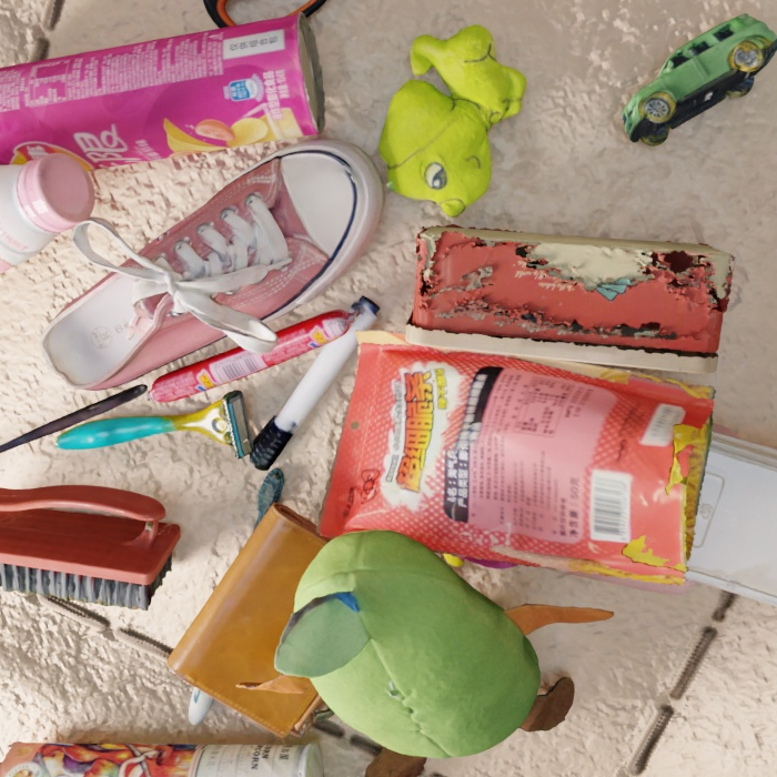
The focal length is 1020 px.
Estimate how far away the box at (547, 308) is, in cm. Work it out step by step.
Edge pixels: (415, 279), (726, 311)
Actual size across the line of sight ≈ 17.5 cm
Size in the image = √((726 - 415)² + (311 - 279)²) = 313 px
Depth = focal length · actual size / size in the image = 1020 · 17.5 / 313 = 57.0 cm
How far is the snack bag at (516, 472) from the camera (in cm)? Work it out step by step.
Edge pixels: (342, 431), (700, 489)
Actual size across the line of sight ≈ 20.2 cm
Size in the image = √((700 - 342)² + (489 - 431)²) = 363 px
Depth = focal length · actual size / size in the image = 1020 · 20.2 / 363 = 56.8 cm
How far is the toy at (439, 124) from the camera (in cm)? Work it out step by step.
Edge pixels: (482, 26), (412, 199)
Actual size across the line of sight ≈ 10.9 cm
Size in the image = √((482 - 412)² + (199 - 26)²) = 187 px
Depth = focal length · actual size / size in the image = 1020 · 10.9 / 187 = 59.5 cm
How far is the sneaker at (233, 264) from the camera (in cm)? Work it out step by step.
Edge pixels: (42, 338), (381, 210)
Actual size across the line of sight ≈ 21.5 cm
Size in the image = √((381 - 42)² + (338 - 210)²) = 362 px
Depth = focal length · actual size / size in the image = 1020 · 21.5 / 362 = 60.6 cm
